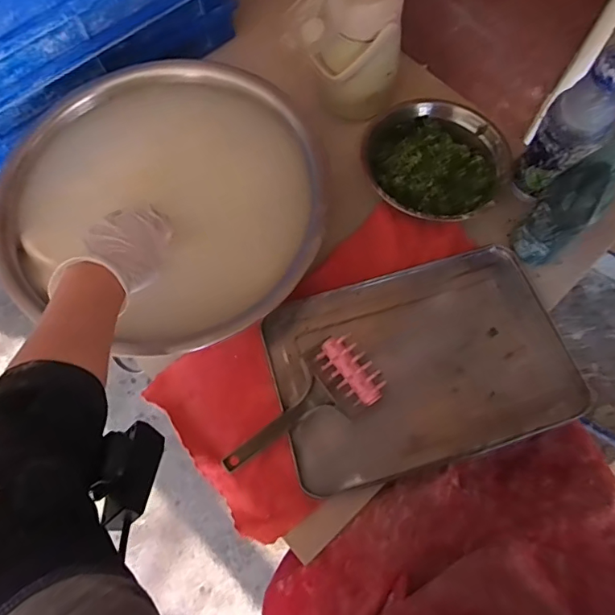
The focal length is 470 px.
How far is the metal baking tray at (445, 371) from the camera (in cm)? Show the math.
Endpoints: (282, 406), (556, 329)
Physical span ≈ 34.1 cm
Apparent span = √((556 − 282)² + (406 − 329)²) = 285 px
Distance = focal length × physical span / apparent span = 470 × 34.1 / 285 = 56.2 cm
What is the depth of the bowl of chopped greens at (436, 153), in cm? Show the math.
Endpoints: (361, 158), (511, 158)
Physical span ≈ 19.8 cm
Apparent span = 511 − 361 = 150 px
Distance = focal length × physical span / apparent span = 470 × 19.8 / 150 = 62.0 cm
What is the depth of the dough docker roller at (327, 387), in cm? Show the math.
Endpoints: (222, 460), (385, 382)
Physical span ≈ 20.7 cm
Apparent span = √((385 − 222)² + (460 − 382)²) = 181 px
Distance = focal length × physical span / apparent span = 470 × 20.7 / 181 = 53.8 cm
